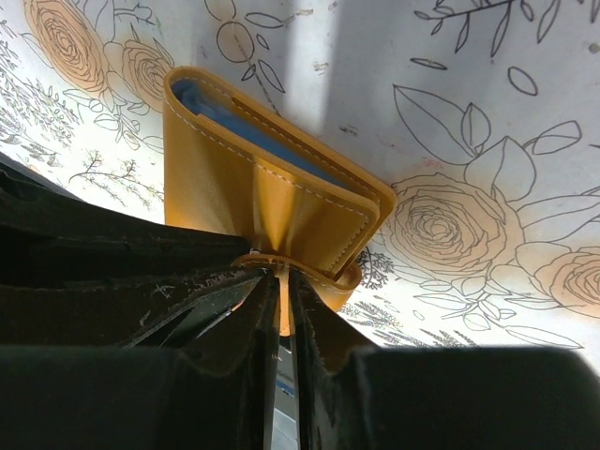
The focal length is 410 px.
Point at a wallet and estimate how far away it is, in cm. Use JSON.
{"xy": [262, 187], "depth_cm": 11.9}
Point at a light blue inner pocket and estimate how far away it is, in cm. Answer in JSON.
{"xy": [199, 103], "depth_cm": 12.1}
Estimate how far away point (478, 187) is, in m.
0.102
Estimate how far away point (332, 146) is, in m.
0.117
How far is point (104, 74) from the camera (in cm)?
15.0
